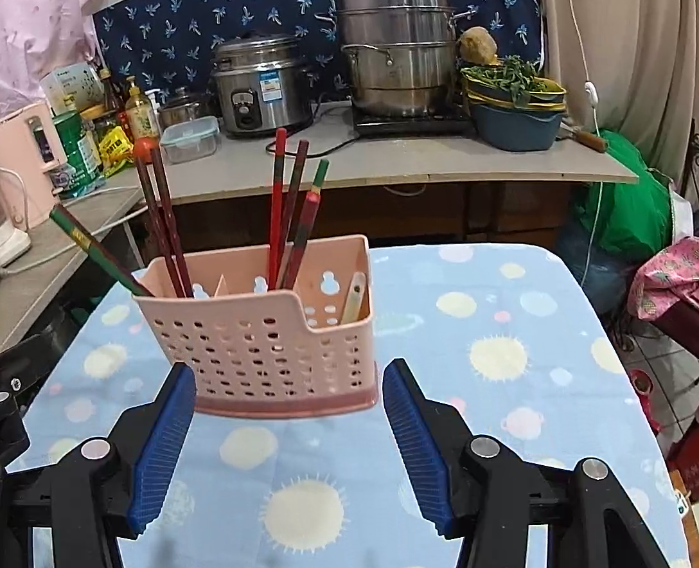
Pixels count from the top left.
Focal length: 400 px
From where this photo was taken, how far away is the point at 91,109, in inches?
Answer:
About 37.8 in
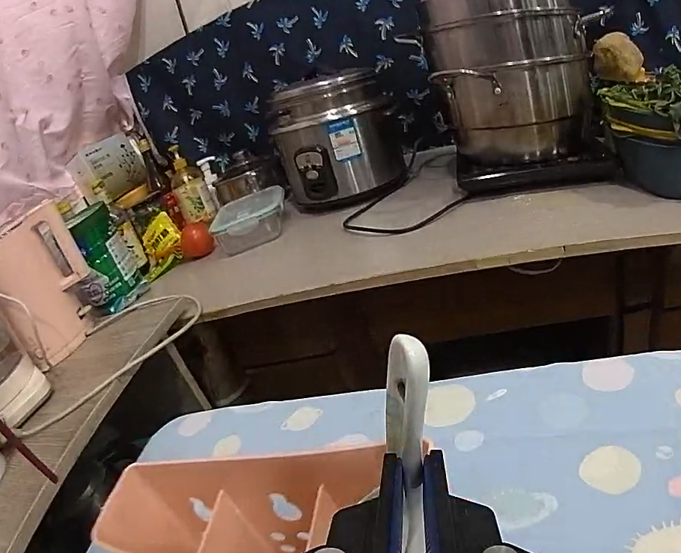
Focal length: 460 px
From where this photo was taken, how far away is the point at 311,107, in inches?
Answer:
About 33.1 in
